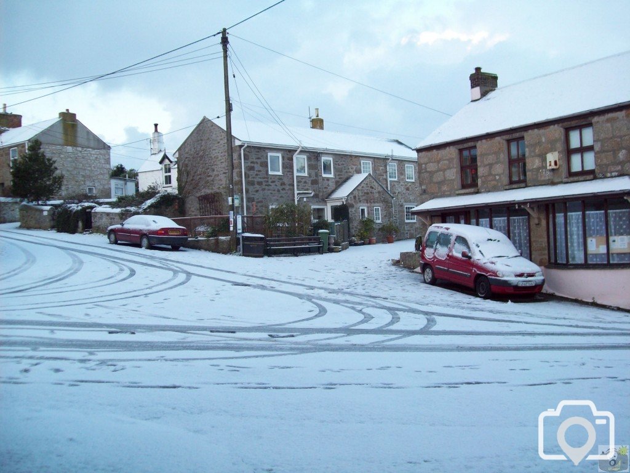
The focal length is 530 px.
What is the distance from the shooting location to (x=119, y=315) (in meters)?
10.3

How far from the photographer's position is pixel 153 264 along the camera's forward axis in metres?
18.8

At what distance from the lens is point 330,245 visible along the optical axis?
2670 centimetres

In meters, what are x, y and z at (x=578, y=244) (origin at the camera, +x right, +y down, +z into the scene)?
(8.05, 0.25, 16.31)

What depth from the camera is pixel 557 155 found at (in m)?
17.1

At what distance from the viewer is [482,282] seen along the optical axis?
15.1 m

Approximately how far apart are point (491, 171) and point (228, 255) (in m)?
11.6

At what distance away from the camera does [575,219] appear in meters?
16.4

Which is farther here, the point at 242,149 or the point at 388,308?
the point at 242,149

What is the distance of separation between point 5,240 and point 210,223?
10.1 m

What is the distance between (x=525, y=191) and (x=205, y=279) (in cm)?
1081

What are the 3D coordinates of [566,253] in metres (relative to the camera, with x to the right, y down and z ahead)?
(7.81, 0.53, 16.55)

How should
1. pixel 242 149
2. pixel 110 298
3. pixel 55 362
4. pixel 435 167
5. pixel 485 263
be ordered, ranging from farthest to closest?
1. pixel 242 149
2. pixel 435 167
3. pixel 485 263
4. pixel 110 298
5. pixel 55 362

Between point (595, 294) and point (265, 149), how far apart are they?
65.2 feet

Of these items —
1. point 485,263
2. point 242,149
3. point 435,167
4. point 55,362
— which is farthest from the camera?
point 242,149

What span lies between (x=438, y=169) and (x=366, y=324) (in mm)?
12267

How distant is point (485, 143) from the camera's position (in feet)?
63.5

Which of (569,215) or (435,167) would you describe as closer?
(569,215)

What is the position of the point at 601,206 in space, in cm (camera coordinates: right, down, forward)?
(845, -90, 1571)

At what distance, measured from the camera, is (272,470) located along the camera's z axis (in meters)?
3.82

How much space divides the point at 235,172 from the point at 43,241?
10.2m

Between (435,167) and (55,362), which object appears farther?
(435,167)

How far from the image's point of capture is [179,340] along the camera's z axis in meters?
8.27
